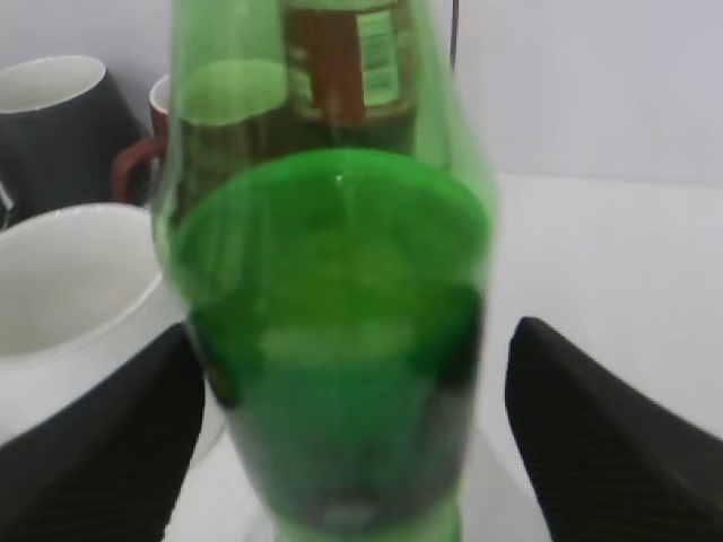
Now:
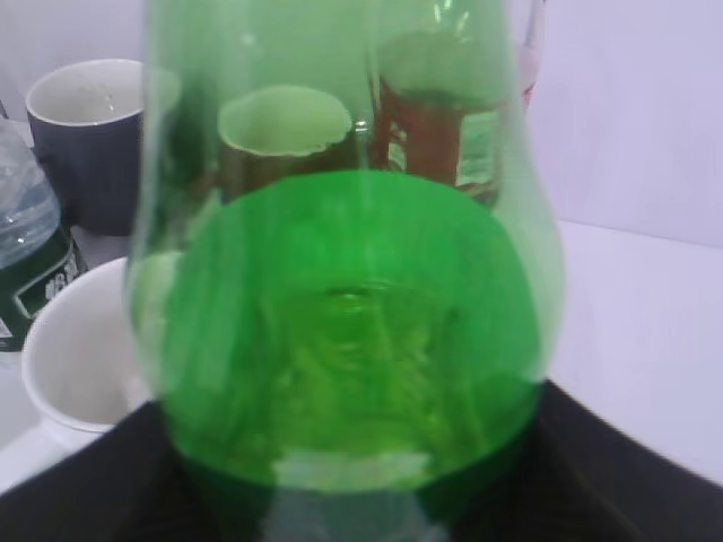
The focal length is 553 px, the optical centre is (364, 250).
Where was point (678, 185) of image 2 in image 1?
[630, 118]
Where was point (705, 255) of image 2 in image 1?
[670, 191]
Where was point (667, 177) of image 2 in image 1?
[617, 111]
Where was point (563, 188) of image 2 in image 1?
[516, 137]
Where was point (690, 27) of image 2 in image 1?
out of view
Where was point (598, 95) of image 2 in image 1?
[533, 31]
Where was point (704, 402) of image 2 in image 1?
[675, 330]
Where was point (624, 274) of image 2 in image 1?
[587, 217]
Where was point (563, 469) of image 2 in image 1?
on the gripper
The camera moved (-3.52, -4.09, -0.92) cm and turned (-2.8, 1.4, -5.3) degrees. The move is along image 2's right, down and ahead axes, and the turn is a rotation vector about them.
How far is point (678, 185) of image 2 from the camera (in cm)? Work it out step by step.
In image 1: (630, 118)
Lens distortion: small
With the camera's turn undone = (630, 118) rotated by (2.8, -1.4, 5.3) degrees = (629, 116)
Shift in y = 116 − 185 = -69 px
Pixels from centre = 116 − 250 = -134 px
Depth = (focal length × move down − pixels from centre × move ahead) ÷ shift = (553 × (-4.09) − (-134) × (-0.92)) ÷ (-69) = (-2261.77 − 123.28) ÷ (-69) = -2385.05 ÷ (-69) = 34.6 cm
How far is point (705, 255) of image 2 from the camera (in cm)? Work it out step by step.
In image 1: (670, 191)
Lens distortion: small
With the camera's turn undone = (670, 191) rotated by (2.8, -1.4, 5.3) degrees = (659, 192)
Shift in y = 192 − 255 = -63 px
Pixels from centre = 192 − 250 = -58 px
Depth = (focal length × move down − pixels from centre × move ahead) ÷ shift = (553 × (-4.09) − (-58) × (-0.92)) ÷ (-63) = (-2261.77 − 53.36) ÷ (-63) = -2315.13 ÷ (-63) = 36.7 cm
